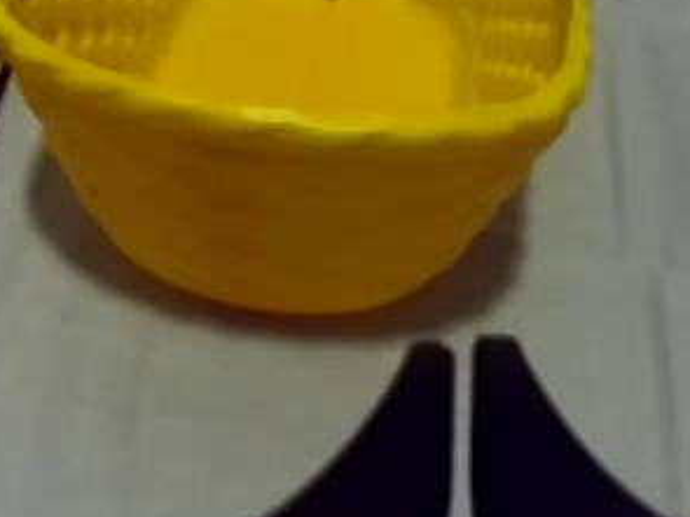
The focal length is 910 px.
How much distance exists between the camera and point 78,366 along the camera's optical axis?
289mm

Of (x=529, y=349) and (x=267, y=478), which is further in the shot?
(x=529, y=349)

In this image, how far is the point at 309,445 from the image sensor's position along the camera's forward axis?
28.3 centimetres

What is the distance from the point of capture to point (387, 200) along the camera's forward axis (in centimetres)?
23.9

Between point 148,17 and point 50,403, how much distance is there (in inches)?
6.56

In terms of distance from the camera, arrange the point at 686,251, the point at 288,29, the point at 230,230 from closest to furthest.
the point at 230,230, the point at 686,251, the point at 288,29

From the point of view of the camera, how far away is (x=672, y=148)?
38.4cm

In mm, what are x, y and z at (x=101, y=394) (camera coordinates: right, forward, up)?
(-79, 284, -44)

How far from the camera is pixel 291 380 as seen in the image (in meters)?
0.296

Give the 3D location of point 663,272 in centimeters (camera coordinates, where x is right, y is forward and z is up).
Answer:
(12.4, 34.1, -0.6)

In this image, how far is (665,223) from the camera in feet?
1.171

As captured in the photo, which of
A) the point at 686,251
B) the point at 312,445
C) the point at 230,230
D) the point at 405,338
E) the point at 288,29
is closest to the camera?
the point at 230,230

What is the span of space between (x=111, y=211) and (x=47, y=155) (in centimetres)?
8.4

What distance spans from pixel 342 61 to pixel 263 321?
13.0cm

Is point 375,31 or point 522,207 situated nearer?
point 522,207

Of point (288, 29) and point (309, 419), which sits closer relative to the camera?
point (309, 419)

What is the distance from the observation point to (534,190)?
35.9 centimetres

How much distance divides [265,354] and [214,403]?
0.025 metres

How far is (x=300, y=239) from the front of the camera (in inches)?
10.08

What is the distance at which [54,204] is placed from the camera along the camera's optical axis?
1.072 ft

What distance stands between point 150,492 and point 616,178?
226 millimetres

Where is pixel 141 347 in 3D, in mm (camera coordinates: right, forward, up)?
(-68, 296, -30)

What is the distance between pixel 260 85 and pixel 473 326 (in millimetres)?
134
